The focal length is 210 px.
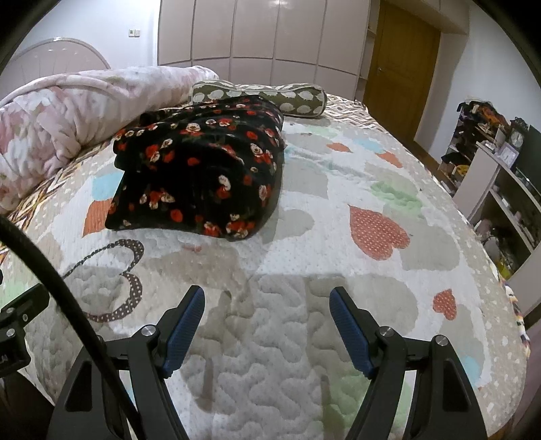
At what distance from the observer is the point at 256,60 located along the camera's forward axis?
1.468 m

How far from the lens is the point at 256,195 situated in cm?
18.1

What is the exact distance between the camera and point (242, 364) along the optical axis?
0.125 meters

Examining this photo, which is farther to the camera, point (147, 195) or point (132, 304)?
point (147, 195)

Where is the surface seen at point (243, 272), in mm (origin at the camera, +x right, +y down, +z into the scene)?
(-21, 35, 180)

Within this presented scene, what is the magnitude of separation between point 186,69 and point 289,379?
108.4 cm

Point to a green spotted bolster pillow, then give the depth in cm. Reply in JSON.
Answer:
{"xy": [271, 95], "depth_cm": 49.3}

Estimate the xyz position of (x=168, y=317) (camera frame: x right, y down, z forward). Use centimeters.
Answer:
(-4.4, 3.8, 7.9)

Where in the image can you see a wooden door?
[399,68]

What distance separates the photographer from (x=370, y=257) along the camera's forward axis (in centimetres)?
20.2

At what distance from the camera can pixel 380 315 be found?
15.6 cm

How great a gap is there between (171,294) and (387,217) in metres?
0.274

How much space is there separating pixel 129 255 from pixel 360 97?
2.878m

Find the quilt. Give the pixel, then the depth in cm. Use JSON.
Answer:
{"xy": [338, 237], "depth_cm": 21.8}

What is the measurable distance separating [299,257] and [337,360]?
10.2 cm

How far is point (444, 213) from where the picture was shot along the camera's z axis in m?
0.279

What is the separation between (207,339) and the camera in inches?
5.27

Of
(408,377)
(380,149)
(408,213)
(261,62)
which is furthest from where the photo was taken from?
(261,62)

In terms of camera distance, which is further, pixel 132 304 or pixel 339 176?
pixel 339 176

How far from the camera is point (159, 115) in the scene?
245 millimetres
